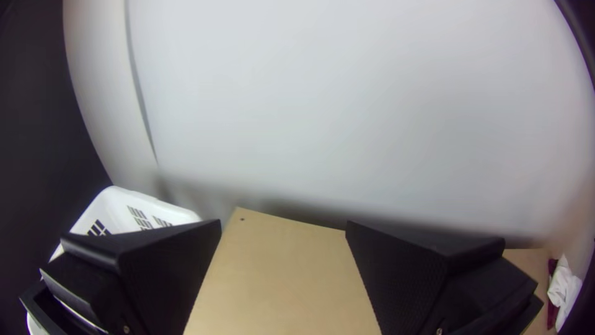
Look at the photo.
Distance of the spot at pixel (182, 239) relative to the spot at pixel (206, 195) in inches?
24.2
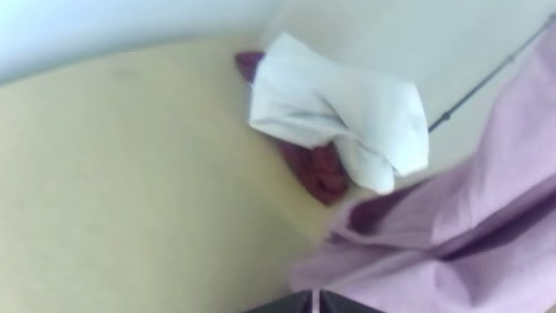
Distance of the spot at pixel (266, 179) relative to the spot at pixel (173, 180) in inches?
4.7
